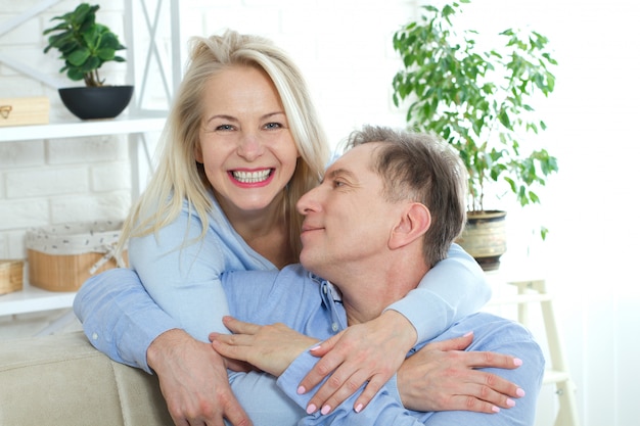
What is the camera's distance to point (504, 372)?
4.77 ft

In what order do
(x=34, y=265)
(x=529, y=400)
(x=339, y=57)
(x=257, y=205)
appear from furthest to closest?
(x=339, y=57), (x=34, y=265), (x=257, y=205), (x=529, y=400)

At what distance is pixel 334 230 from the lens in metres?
1.62

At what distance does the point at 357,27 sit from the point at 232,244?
5.02 feet

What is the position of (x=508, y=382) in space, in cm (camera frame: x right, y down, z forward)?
(28, 25, 143)

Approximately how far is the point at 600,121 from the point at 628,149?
0.40 feet

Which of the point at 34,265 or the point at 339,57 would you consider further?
the point at 339,57

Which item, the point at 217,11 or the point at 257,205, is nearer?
the point at 257,205

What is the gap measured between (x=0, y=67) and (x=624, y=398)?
1.95m

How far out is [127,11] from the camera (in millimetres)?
2816

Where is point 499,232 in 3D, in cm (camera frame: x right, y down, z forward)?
(49, 5, 264)

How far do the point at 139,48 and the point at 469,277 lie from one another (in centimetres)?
152

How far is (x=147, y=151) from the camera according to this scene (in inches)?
112

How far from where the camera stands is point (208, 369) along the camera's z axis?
156 cm

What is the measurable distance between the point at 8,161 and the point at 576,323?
5.51ft

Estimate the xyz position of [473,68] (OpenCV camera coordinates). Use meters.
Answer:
(0.42, -0.39, 2.66)

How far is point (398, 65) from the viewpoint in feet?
10.7

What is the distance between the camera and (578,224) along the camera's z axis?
8.73 feet

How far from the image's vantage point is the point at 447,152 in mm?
1697

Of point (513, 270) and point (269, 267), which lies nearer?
point (269, 267)

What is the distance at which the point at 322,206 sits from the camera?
5.41ft

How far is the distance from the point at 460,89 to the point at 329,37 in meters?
0.66

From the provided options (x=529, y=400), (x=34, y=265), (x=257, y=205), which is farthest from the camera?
(x=34, y=265)
